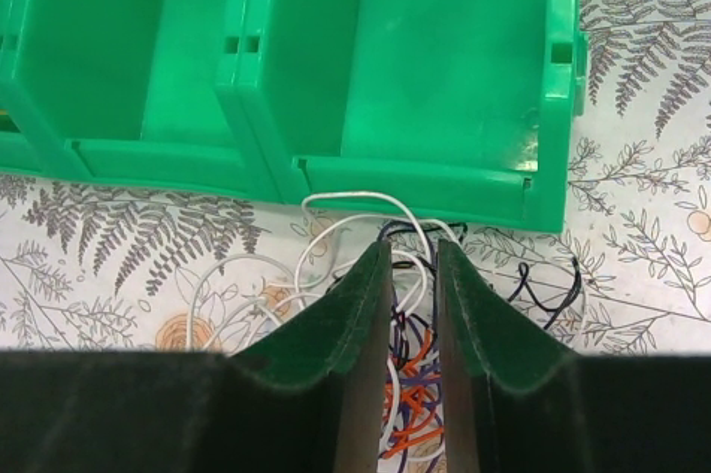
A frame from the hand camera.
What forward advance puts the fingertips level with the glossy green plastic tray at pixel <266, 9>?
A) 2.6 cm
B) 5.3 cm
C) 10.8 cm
C)

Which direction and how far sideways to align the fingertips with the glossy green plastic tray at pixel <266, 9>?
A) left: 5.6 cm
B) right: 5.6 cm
A)

